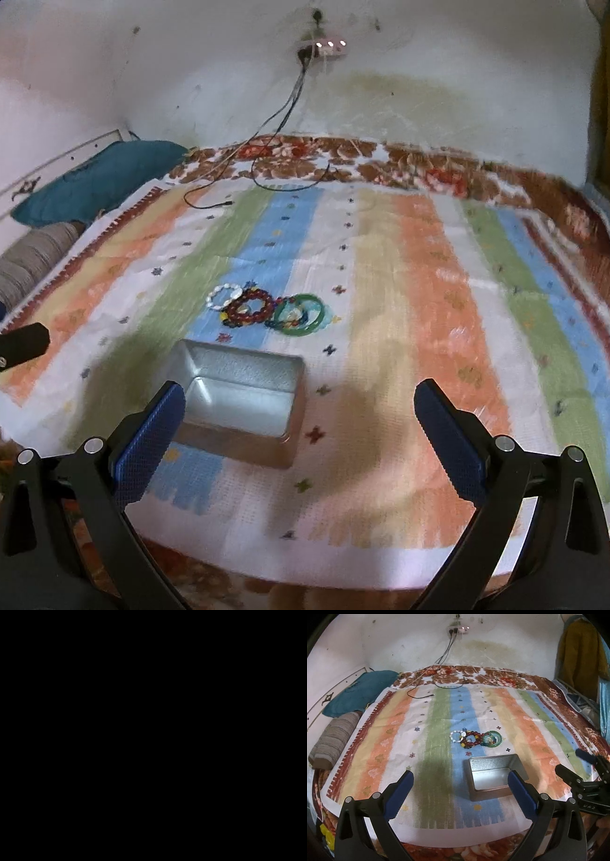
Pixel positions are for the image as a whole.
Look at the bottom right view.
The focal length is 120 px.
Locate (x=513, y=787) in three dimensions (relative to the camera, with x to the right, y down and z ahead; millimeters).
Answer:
(50, 45, 96)

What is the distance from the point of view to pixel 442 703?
1.918ft

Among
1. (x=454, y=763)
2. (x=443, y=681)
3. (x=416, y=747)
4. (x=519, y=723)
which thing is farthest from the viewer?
(x=443, y=681)

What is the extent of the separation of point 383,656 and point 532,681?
148.9cm

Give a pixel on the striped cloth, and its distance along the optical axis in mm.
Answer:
(525, 732), 459 mm

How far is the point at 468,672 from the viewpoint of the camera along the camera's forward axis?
0.897 m

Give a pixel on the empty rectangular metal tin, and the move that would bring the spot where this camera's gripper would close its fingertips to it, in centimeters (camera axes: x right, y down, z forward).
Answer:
(493, 764), offset (9.5, 3.6, 18.8)

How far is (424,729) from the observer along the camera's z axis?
0.440 metres

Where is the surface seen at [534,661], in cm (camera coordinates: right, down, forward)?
(78.6, -82.3, 83.8)

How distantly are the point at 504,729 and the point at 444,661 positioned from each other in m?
0.857

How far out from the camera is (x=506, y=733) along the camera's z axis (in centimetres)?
44.5

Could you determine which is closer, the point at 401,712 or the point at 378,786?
the point at 378,786

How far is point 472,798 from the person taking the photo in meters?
0.264

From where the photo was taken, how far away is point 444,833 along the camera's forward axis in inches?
7.72

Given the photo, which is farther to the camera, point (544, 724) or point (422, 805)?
point (544, 724)

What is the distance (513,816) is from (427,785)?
0.791 feet

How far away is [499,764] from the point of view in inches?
12.76

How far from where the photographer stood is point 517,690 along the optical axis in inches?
30.72

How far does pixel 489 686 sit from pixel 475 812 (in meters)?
0.821
